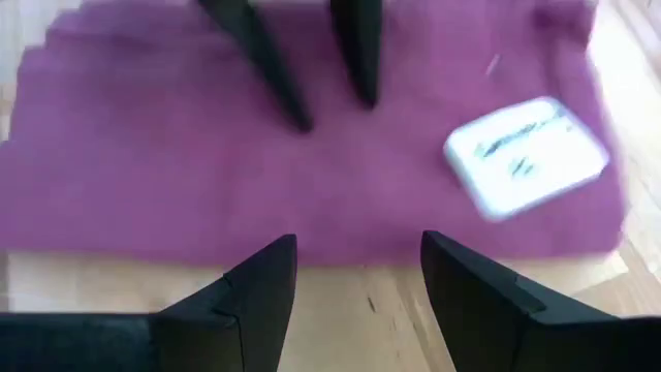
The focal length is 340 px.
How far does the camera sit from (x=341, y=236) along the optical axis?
13.1 cm

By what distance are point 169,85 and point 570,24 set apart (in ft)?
0.641

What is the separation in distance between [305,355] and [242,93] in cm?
11.1

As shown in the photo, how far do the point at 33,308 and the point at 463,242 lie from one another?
165 mm

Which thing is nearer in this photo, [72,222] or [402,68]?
[72,222]

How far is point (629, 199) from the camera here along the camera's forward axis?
14.2 cm

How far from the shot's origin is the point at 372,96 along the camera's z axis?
0.478ft

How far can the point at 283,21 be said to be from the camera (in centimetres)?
16.0

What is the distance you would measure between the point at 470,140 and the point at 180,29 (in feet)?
0.464

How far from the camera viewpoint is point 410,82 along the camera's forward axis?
15.4cm

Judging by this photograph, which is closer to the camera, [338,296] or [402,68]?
[338,296]

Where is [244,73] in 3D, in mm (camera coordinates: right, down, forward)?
(-40, -52, 151)

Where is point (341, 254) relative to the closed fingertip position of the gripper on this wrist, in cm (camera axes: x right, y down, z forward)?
(-0.7, 0.6, 2.1)

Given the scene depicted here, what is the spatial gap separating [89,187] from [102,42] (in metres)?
0.070

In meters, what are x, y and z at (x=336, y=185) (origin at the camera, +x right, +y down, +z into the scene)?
(0.001, -0.002, 0.137)

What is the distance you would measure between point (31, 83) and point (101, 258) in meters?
0.088

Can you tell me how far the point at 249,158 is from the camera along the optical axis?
5.52 inches

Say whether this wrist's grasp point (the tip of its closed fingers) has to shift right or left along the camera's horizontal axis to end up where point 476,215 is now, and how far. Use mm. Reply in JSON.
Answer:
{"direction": "right", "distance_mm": 48}

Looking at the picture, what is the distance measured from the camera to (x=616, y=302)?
0.420ft

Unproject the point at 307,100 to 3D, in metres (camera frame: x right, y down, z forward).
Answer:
(-0.012, -0.040, 0.150)

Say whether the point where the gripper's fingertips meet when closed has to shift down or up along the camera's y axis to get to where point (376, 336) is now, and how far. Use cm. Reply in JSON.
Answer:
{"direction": "down", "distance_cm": 3.5}

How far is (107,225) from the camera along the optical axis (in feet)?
0.425

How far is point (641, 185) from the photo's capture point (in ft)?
0.474

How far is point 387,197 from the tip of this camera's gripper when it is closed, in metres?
0.032

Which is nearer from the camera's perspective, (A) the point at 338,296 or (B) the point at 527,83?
(A) the point at 338,296
